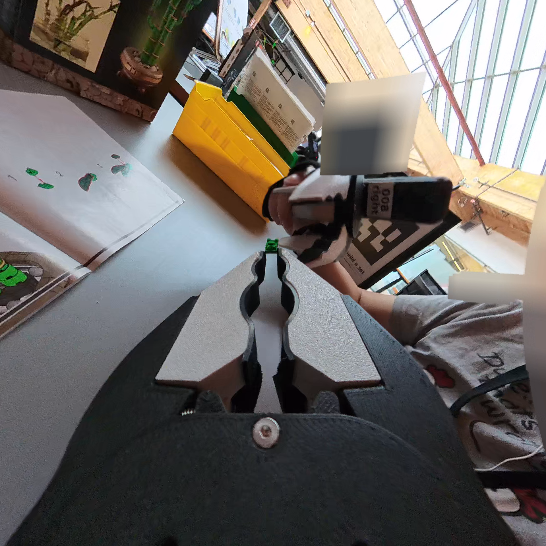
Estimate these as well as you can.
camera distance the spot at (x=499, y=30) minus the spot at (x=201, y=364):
4415 millimetres
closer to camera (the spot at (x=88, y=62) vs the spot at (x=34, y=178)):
the spot at (x=34, y=178)
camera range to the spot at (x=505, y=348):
297 millimetres
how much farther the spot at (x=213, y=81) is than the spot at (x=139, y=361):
791 millimetres
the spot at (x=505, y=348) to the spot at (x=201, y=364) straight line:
401 millimetres
